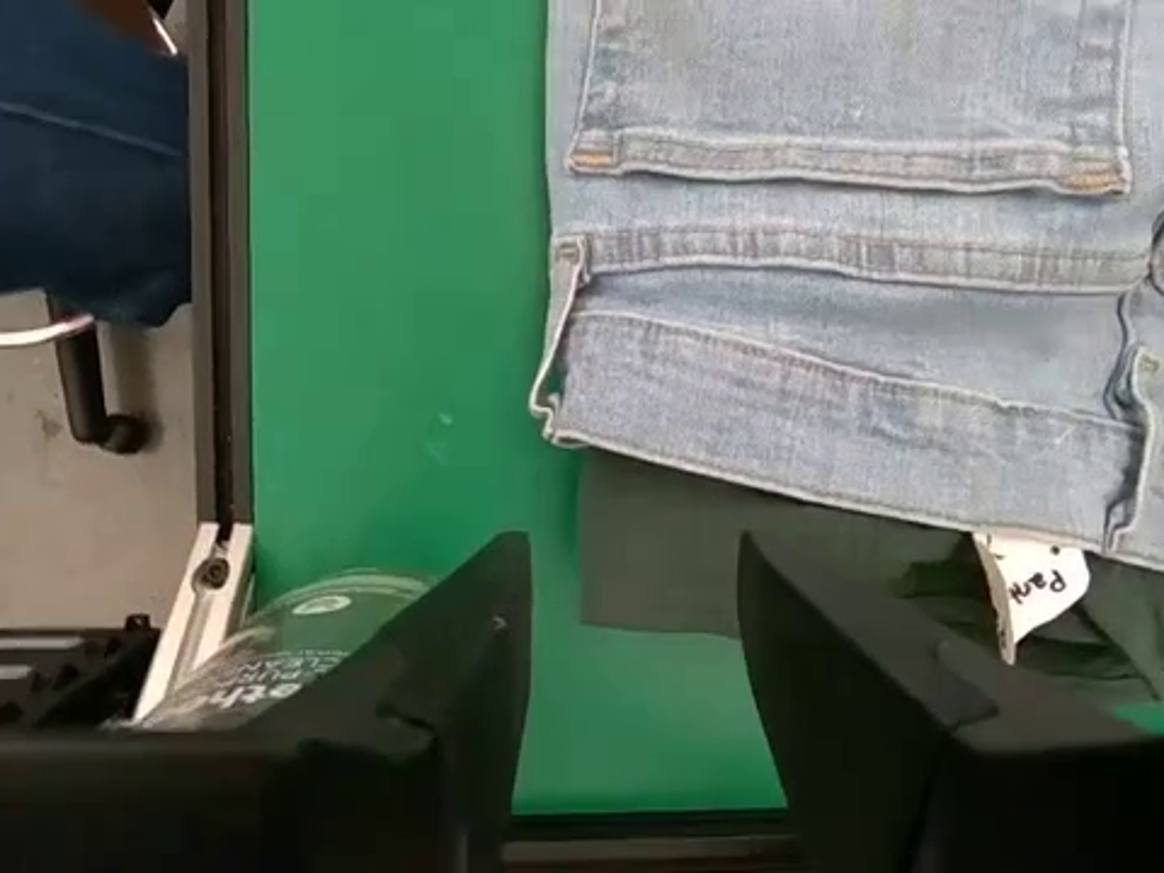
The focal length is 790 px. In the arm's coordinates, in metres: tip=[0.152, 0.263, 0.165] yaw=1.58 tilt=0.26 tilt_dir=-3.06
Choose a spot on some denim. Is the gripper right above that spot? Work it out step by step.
Denim: pixel (949, 246)
Going straight down, the gripper lands at: (613, 452)
Error right in the picture ≈ 0.100 m
Error up in the picture ≈ 0.064 m
Picture right, in the arm's axes = (cos(yaw), sin(yaw)) = (cos(1.58), sin(1.58)) = (-0.009, 1.000)
Picture up, in the arm's axes = (-sin(yaw), cos(yaw)) = (-1.000, -0.009)
Move = error right × picture right + error up × picture up = 0.100 × (-0.009, 1.000) + 0.064 × (-1.000, -0.009) = (-0.065, 0.099) m
Target = tip + move = (0.152, 0.263) + (-0.065, 0.099) = (0.087, 0.362) m
Length of the move = √((-0.065)² + 0.099²) = 0.118 m
Lined up (within 0.02 m)? 0.118 ≥ 0.02, so no
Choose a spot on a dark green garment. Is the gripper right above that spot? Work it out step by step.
Dark green garment: pixel (1160, 631)
Going straight down, the gripper lands at: (613, 452)
Error right in the picture ≈ 0.182 m
Error up in the picture ≈ -0.060 m
Picture right, in the arm's axes = (cos(yaw), sin(yaw)) = (cos(1.58), sin(1.58)) = (-0.009, 1.000)
Picture up, in the arm's axes = (-sin(yaw), cos(yaw)) = (-1.000, -0.009)
Move = error right × picture right + error up × picture up = 0.182 × (-0.009, 1.000) + (-0.060) × (-1.000, -0.009) = (0.058, 0.183) m
Target = tip + move = (0.152, 0.263) + (0.058, 0.183) = (0.210, 0.446) m
Length of the move = √(0.058² + 0.183²) = 0.192 m
Lined up (within 0.02 m)? 0.192 ≥ 0.02, so no
